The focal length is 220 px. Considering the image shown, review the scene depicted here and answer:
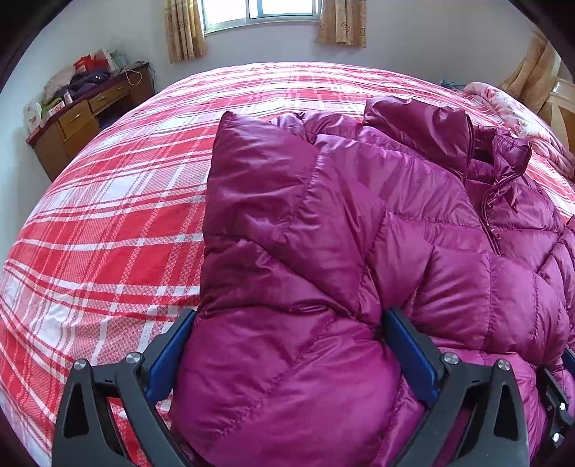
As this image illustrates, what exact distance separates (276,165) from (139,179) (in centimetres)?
19.3

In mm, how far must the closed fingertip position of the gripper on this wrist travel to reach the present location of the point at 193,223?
92

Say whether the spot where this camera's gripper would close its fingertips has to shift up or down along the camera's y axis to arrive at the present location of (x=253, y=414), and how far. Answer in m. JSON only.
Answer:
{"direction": "down", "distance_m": 0.024}

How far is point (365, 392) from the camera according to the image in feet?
0.22

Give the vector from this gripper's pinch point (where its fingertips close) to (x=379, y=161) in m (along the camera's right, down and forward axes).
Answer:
(0.064, -0.095, 0.010)

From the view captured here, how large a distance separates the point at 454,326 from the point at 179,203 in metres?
0.21

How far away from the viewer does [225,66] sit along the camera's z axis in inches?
53.03

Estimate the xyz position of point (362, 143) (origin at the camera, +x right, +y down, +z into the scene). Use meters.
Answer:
(0.054, -0.076, 0.144)

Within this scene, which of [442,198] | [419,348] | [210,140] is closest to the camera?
[419,348]

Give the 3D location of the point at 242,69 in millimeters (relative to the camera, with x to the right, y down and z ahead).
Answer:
(-184, -691, 645)

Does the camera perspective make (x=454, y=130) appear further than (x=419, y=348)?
Yes

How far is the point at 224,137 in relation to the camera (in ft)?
0.36

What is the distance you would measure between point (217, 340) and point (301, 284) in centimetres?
4.0

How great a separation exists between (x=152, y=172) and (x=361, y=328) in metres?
0.24

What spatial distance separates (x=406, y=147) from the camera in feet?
0.54

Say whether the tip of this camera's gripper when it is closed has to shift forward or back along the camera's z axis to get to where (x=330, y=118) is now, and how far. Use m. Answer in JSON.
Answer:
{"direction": "forward", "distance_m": 0.033}

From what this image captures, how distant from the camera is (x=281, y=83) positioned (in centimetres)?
40.4

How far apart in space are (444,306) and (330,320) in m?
0.06

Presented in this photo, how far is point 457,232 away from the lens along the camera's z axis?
12.7 centimetres

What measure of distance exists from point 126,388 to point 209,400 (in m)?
0.03

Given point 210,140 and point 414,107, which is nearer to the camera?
point 414,107

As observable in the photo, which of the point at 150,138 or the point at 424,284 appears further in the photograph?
the point at 150,138

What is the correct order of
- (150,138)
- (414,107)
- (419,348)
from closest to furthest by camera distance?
(419,348)
(414,107)
(150,138)

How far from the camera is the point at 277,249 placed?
0.09 m

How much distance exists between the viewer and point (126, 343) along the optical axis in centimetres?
9.9

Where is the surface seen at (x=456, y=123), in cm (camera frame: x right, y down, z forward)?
(15.8, -11.6, 13.9)

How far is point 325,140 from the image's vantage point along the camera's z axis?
0.14 m
